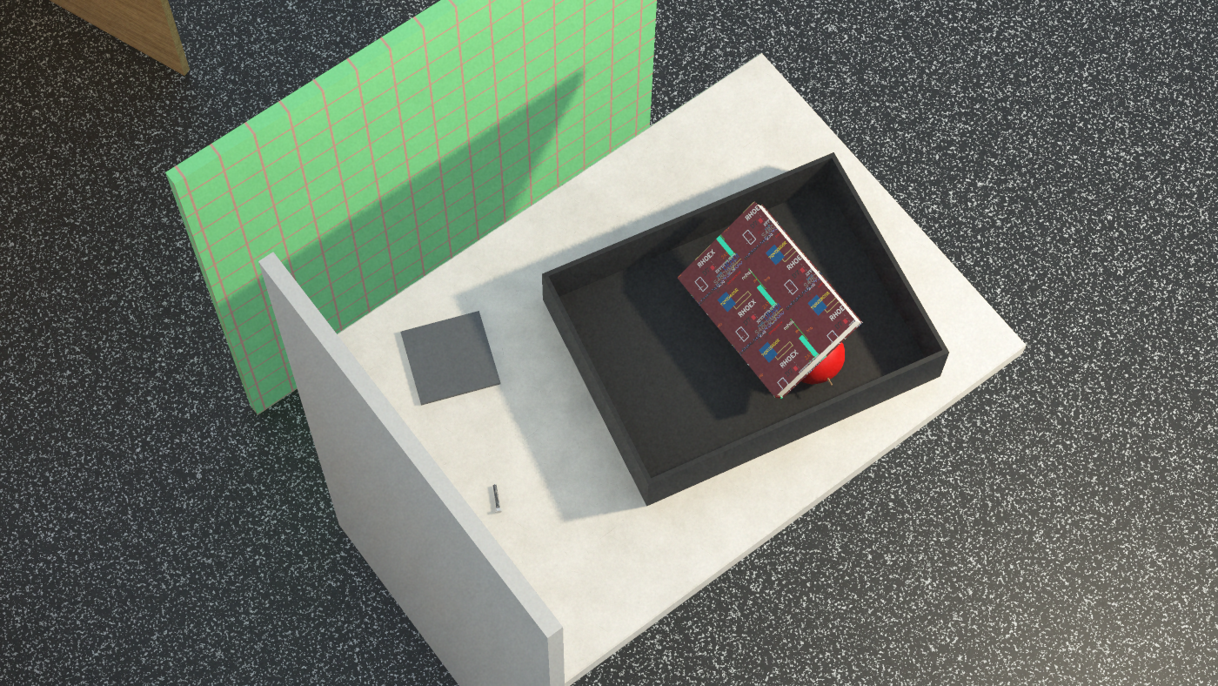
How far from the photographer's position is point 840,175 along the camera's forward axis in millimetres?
2751

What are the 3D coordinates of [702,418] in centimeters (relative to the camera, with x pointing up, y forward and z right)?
(-9.1, 269.1, 11.4)

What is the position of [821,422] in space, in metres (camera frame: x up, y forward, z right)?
(-0.096, 2.668, 0.256)

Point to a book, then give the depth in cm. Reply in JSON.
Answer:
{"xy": [769, 300], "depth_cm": 265.3}

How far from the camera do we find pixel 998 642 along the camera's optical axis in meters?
3.234

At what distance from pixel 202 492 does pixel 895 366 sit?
1146mm

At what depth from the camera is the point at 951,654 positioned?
322.7 cm

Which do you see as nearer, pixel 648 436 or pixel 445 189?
pixel 648 436

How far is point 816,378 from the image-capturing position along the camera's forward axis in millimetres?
2666

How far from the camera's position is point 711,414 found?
2693mm

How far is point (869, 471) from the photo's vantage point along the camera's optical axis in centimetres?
334.0

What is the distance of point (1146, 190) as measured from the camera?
139.30 inches

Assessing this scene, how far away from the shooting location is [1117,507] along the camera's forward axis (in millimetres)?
3321

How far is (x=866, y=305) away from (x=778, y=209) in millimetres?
170

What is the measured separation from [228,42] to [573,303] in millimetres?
1143

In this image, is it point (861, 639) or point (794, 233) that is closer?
point (794, 233)

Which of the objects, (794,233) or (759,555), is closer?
(794,233)

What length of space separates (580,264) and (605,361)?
125mm
